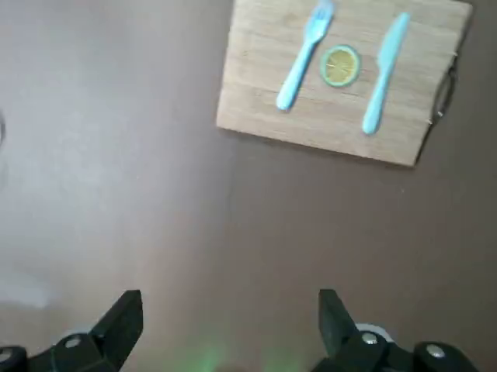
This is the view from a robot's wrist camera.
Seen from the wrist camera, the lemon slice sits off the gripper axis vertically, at 20.7 centimeters up.
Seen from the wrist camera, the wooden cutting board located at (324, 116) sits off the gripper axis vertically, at 12.9 centimeters up.
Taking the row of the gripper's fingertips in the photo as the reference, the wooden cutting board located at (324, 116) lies above it.
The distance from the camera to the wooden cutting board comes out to 47.6 centimeters.
